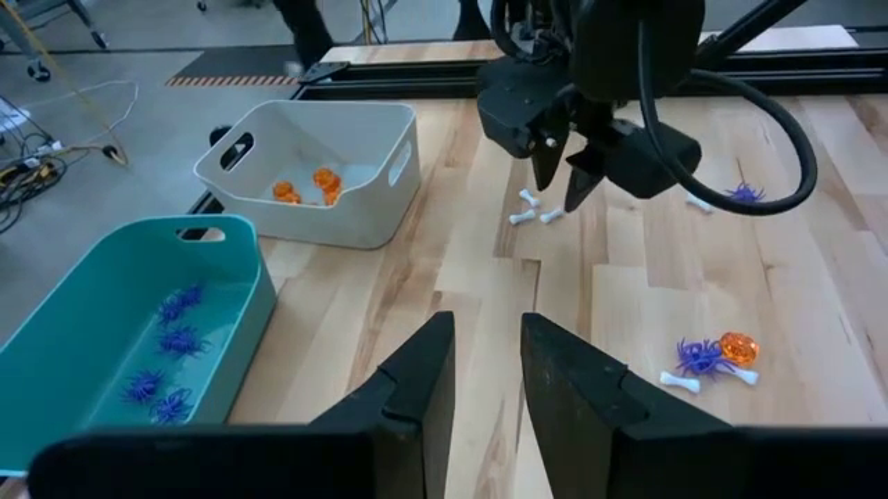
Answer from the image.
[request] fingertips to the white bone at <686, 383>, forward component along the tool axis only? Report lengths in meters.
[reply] 0.157 m more.
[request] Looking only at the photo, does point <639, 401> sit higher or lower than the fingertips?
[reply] In the photo, point <639, 401> appears lower than the fingertips.
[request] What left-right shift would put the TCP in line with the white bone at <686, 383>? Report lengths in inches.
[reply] My estimate is 5.9 in right.
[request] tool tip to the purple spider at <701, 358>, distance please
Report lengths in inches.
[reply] About 10.4 in.
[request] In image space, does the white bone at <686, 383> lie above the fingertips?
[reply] No.
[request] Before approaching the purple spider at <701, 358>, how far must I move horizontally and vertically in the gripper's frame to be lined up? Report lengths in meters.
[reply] Move the gripper 0.165 m right and 0.118 m down.
